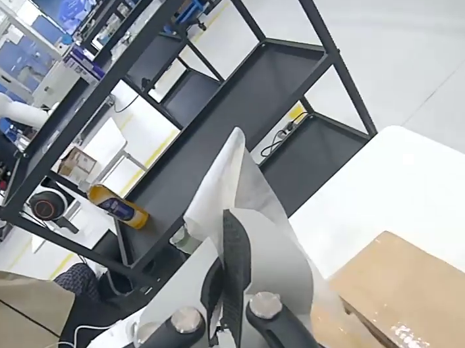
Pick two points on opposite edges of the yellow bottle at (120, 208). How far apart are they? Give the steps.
Real span ≈ 17.8 cm
Edge pixels: (89, 189), (145, 224)
Span in the image = √((145 − 89)² + (224 − 189)²) = 66 px
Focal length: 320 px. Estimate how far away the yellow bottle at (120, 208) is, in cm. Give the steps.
Distance = focal length × real span / span in the image = 320 × 17.8 / 66 = 86.3 cm
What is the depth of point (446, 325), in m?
0.332
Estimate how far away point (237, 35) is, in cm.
283.8
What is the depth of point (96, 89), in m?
0.609
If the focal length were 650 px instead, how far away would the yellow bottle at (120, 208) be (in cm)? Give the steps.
Distance = focal length × real span / span in the image = 650 × 17.8 / 66 = 175.3 cm
